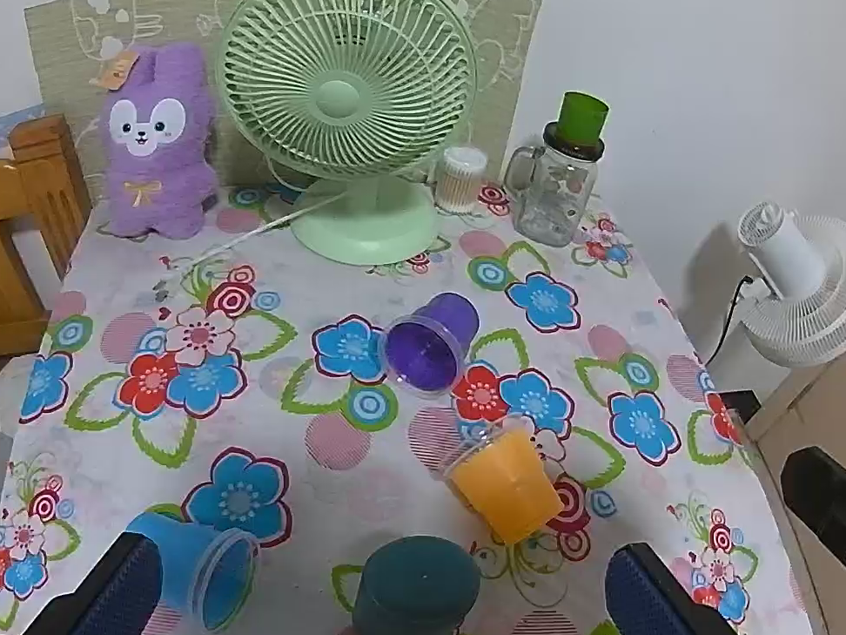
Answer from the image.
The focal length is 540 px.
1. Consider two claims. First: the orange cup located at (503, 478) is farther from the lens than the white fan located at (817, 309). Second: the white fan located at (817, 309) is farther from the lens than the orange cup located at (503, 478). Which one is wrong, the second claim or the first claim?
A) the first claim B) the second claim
A
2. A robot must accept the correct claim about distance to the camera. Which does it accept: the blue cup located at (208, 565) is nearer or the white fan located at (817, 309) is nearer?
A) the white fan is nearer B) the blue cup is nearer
B
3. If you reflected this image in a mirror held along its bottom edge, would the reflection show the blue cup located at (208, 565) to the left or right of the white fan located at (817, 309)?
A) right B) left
B
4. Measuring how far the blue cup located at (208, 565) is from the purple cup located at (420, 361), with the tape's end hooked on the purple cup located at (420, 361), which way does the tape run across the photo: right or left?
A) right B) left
B
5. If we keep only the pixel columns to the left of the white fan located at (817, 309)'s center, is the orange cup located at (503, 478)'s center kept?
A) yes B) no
A
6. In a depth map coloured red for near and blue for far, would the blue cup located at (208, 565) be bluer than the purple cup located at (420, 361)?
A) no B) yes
A
